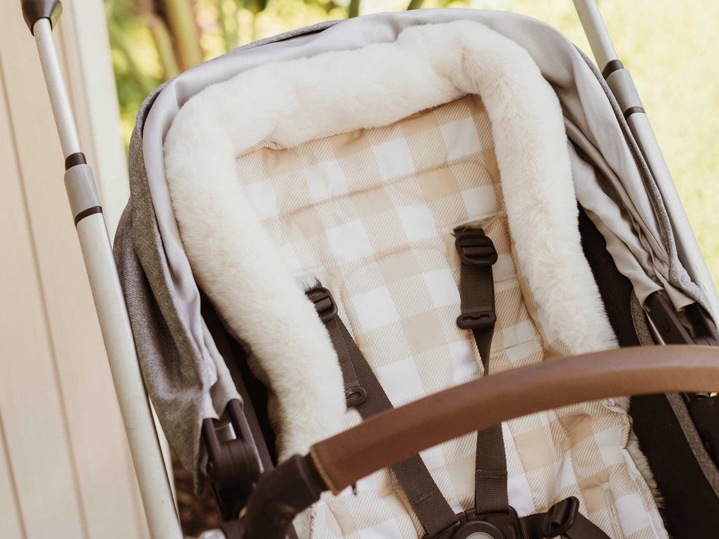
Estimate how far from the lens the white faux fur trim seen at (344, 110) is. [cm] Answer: 126.8 cm
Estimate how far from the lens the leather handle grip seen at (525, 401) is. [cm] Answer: 93.7 cm
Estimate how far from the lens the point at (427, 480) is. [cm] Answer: 125.0 cm
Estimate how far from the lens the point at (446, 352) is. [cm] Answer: 130.0 cm
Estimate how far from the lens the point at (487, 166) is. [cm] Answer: 133.7 cm
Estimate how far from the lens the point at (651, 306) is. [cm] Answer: 121.0 cm
